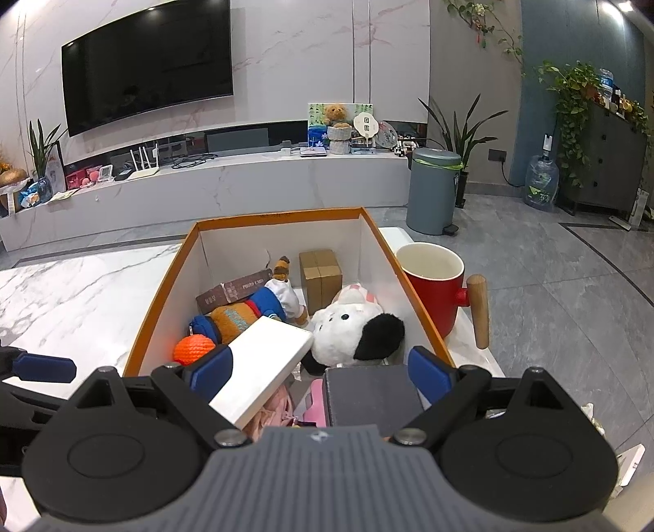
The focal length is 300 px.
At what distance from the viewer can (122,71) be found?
1.231 meters

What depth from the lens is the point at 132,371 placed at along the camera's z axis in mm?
164

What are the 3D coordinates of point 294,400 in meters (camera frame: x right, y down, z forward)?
(-0.027, 0.119, 0.276)

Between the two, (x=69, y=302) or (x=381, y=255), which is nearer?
(x=381, y=255)

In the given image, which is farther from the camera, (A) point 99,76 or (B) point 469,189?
(B) point 469,189

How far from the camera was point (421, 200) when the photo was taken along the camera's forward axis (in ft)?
4.678

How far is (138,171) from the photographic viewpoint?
5.272ft

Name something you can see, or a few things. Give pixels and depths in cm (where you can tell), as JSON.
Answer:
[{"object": "grey bin", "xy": [433, 188], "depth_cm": 135.3}, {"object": "white plush dog", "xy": [351, 327], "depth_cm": 26.2}, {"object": "brown carton", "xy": [320, 278], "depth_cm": 35.3}, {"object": "red mug", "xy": [433, 290], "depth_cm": 29.9}, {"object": "orange ball", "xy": [194, 348]}, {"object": "white slab", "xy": [261, 364], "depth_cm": 21.6}]

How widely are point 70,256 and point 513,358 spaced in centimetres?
226.9

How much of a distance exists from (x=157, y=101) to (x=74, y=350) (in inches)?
66.41

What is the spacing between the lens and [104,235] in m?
1.615

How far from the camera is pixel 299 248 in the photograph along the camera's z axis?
40.2 centimetres

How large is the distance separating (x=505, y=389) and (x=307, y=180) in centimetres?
168.5

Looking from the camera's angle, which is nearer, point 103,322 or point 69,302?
point 103,322

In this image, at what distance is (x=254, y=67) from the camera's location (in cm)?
146.4

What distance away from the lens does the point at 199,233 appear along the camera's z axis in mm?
372

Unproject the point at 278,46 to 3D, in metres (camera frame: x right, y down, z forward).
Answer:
(-0.257, -1.334, 1.409)

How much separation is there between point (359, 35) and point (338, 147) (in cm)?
74.8
